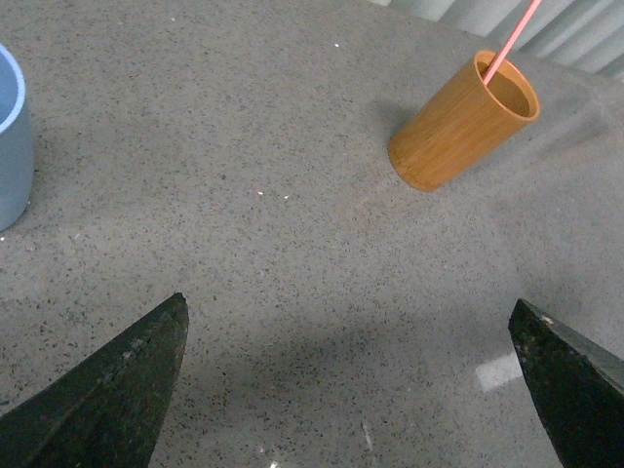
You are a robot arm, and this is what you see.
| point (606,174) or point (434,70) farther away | point (606,174) |
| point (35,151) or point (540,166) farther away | point (540,166) |
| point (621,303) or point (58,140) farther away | point (621,303) |
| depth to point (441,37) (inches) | 24.2 |
